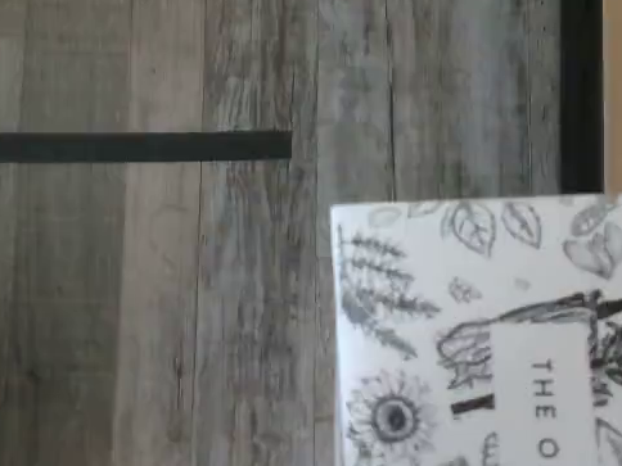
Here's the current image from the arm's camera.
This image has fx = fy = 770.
the surface at 61,84 observed depth: 48.8 cm
distance between the surface at 162,362 and the surface at 496,58: 28.1 cm
the surface at 599,112 vs the surface at 496,58 closest: The surface at 599,112
the surface at 458,107 z-depth: 48.6 cm
depth at the surface at 153,274: 47.6 cm
camera range to the surface at 162,362: 47.1 cm
depth to the surface at 500,41: 49.0 cm
